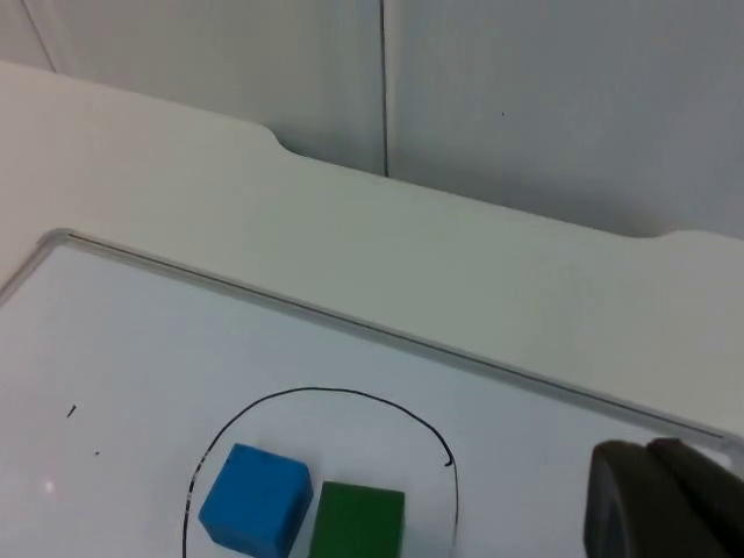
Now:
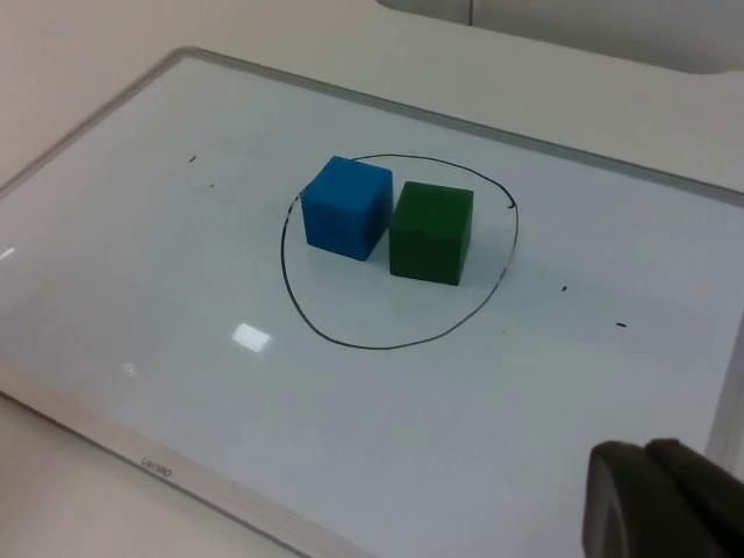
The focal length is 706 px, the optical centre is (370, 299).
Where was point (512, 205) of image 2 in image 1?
[449, 461]
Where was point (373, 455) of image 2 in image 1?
out of view
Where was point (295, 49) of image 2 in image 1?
[192, 227]
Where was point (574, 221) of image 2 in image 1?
[521, 482]
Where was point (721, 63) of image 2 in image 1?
[662, 222]
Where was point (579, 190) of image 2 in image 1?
[523, 431]
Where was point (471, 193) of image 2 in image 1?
[402, 495]
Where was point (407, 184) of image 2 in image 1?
[326, 486]
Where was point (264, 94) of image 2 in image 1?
[157, 301]
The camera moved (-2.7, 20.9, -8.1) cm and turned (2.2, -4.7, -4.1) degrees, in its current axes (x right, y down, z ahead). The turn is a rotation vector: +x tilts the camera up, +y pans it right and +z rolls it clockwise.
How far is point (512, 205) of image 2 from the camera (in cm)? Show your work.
Match in image 1: (449, 461)
Lens distortion: small
Without the rotation = (449, 461) rotated by (-2.2, 4.7, 4.1) degrees = (496, 499)
Parallax in y = 499 - 205 = 294 px
Pixels from centre = 499 - 299 = 200 px
Depth = (focal length × move down - pixels from centre × move ahead) / parallax = (706 × 20.9 - 200 × (-8.1)) / 294 = (14755.4 - (-1620)) / 294 = 16375.4 / 294 = 55.7 cm
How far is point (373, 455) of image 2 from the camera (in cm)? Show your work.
Match in image 1: out of view, so can't triangulate
Estimated depth ≈ 41.8 cm
